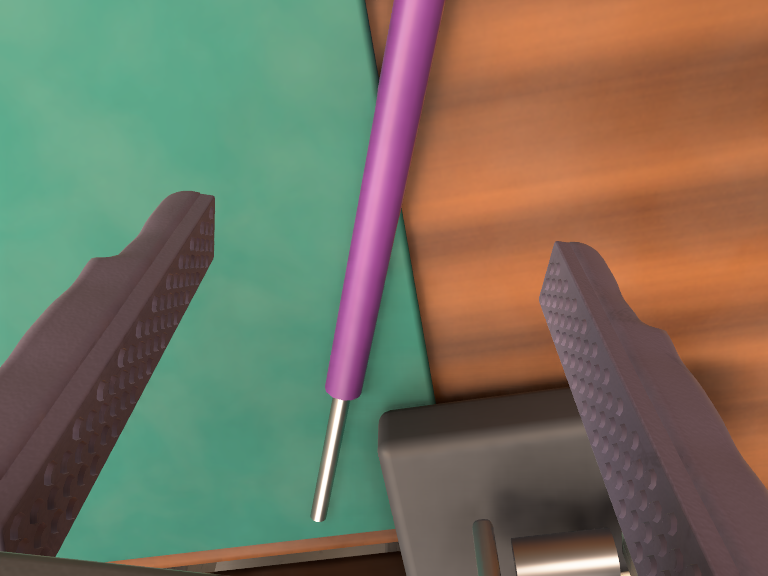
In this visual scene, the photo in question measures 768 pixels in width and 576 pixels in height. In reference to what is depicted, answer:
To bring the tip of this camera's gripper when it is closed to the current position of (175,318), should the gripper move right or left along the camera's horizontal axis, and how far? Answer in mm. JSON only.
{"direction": "left", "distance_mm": 41}

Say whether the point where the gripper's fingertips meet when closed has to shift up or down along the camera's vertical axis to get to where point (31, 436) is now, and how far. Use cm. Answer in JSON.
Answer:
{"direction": "down", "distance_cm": 2.8}

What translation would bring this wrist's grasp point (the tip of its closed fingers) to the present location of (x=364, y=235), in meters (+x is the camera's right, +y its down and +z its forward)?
(-0.007, -0.009, 0.081)

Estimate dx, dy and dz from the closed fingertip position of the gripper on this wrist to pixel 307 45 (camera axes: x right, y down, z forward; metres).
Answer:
(-0.024, -0.069, 0.056)

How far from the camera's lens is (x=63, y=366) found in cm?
9.8

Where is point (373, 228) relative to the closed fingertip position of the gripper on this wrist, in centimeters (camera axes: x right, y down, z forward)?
(-0.3, -1.2, 7.9)

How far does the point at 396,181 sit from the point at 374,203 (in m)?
0.011

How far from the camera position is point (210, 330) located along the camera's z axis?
27.6 cm

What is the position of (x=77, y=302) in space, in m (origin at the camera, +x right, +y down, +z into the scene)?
(-0.050, 0.002, 0.113)

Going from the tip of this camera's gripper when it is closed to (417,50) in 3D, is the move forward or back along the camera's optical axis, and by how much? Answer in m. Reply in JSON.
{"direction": "forward", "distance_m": 0.050}

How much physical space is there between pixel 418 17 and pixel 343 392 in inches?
5.73

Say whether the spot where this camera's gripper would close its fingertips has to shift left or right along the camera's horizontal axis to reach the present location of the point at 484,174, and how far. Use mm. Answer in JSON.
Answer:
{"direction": "right", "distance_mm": 37}

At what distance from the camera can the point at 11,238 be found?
0.847ft

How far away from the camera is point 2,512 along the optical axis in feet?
0.250

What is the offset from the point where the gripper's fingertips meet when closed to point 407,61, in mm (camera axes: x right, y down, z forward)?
(8, -62, 51)

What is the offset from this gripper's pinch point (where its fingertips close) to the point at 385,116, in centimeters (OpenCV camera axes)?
(0.1, -4.7, 6.1)

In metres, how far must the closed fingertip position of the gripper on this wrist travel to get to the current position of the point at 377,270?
0.088

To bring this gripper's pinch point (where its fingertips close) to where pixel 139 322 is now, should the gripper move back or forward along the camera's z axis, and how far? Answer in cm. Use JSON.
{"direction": "back", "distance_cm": 5.4}

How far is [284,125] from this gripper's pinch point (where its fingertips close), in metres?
0.089
